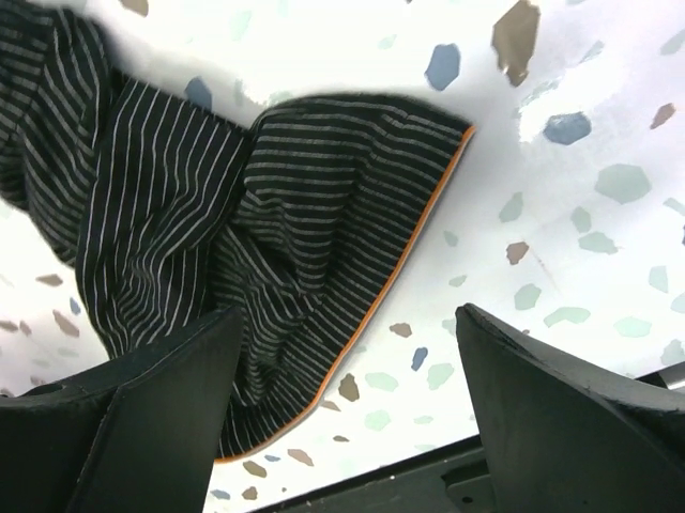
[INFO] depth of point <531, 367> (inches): 3.5
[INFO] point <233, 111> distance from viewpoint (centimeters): 17.5
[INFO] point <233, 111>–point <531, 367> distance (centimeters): 15.0
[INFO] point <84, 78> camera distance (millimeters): 152
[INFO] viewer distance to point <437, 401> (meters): 0.229
